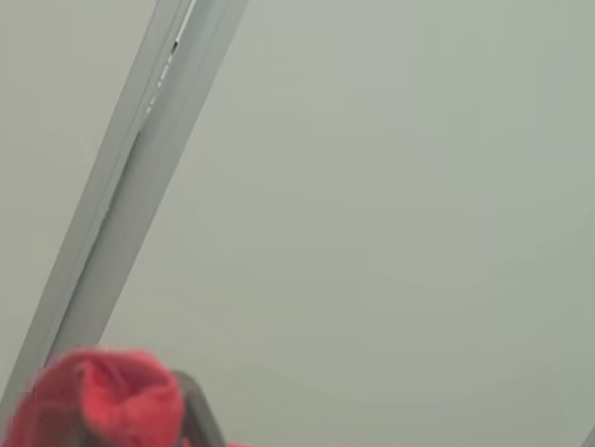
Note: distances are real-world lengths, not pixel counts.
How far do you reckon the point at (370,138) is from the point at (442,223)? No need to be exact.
About 176 mm.
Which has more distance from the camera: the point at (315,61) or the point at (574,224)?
The point at (574,224).
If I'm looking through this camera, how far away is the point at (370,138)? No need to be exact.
About 778 mm.
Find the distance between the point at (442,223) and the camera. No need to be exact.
About 900 mm.
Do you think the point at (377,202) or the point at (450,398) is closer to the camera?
The point at (377,202).
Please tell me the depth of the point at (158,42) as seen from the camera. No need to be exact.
About 595 mm.
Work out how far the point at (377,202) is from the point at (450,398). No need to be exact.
About 372 mm.
